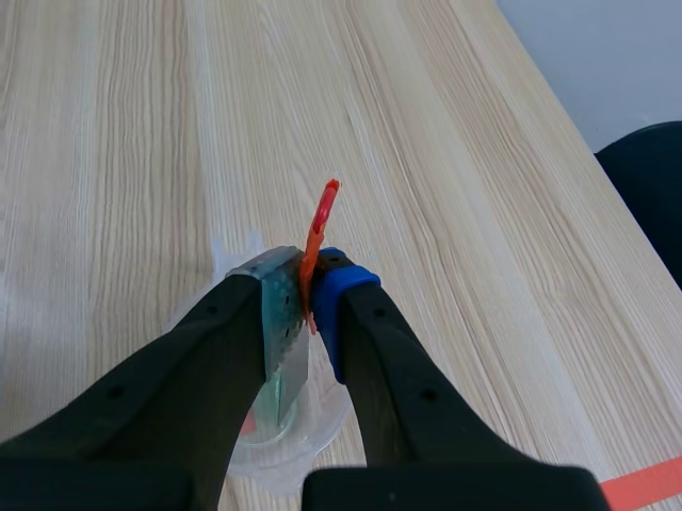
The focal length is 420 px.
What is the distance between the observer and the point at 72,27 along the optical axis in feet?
1.273

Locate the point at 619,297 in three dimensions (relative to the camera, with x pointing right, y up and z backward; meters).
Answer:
(0.235, -0.038, -0.355)

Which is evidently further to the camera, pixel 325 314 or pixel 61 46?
pixel 61 46

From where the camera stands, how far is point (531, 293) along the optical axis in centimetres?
34.1

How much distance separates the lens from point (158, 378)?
6.7 centimetres

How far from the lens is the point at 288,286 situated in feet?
0.389

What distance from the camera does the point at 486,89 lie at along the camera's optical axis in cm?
45.6

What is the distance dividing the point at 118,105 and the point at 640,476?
1.619 ft

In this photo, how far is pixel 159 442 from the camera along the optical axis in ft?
0.215

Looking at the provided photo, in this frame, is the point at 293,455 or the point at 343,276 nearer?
the point at 343,276

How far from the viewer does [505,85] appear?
0.467 metres

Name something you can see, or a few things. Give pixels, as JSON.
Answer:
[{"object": "red clip", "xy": [321, 223]}]

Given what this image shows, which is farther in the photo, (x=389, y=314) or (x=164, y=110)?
(x=164, y=110)

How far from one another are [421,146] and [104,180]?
273 millimetres

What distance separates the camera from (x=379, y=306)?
9.5 cm

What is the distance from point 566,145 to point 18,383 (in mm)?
506

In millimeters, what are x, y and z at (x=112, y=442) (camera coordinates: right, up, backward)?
(-31, -25, -55)

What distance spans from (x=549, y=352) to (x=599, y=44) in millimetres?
527
